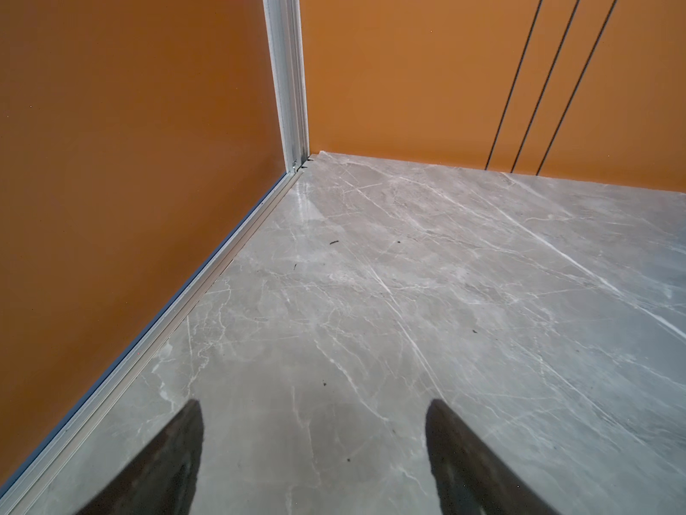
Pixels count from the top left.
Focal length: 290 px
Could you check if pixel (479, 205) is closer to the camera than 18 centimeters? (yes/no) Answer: no
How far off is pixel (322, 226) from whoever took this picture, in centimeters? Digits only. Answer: 38.2
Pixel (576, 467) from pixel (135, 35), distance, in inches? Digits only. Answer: 18.3
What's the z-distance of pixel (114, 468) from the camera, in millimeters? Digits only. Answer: 190
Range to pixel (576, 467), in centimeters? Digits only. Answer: 20.3
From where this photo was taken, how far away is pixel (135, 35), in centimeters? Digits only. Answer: 24.4
